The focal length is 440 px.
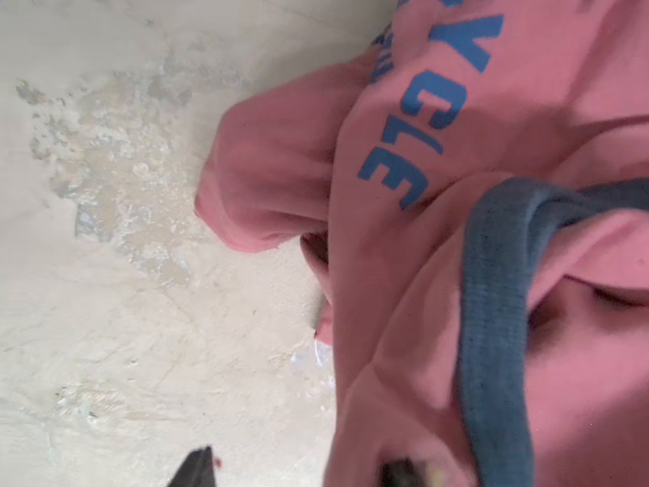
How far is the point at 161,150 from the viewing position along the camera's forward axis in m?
0.24

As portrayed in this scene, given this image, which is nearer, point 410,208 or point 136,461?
point 410,208

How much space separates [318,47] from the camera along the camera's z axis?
240mm

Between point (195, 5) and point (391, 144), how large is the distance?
0.494 ft

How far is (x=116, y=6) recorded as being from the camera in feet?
0.78

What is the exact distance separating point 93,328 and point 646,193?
0.879ft

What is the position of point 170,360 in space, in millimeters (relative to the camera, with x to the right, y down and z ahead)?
(-83, 58, 232)

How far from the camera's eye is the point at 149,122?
23.6cm

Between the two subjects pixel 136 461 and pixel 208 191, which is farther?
pixel 136 461

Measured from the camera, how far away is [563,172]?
0.611ft

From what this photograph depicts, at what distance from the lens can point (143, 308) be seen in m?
0.23

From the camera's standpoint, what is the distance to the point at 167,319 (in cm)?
23.2

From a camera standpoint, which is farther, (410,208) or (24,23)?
(24,23)

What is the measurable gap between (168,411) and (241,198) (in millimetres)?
120

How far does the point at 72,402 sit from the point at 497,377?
22.0cm

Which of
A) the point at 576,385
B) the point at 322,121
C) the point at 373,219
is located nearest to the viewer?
the point at 576,385

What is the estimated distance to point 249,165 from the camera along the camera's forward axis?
184 mm

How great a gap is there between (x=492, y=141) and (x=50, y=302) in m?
0.23

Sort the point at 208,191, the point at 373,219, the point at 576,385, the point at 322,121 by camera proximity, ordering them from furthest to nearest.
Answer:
the point at 208,191 > the point at 322,121 > the point at 373,219 > the point at 576,385

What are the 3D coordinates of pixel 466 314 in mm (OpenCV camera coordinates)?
(35, 17, 115)

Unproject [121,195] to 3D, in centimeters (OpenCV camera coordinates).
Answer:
(-11.3, -2.5, 23.5)

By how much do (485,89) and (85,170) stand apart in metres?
0.21

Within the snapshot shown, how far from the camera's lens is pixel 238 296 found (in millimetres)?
234
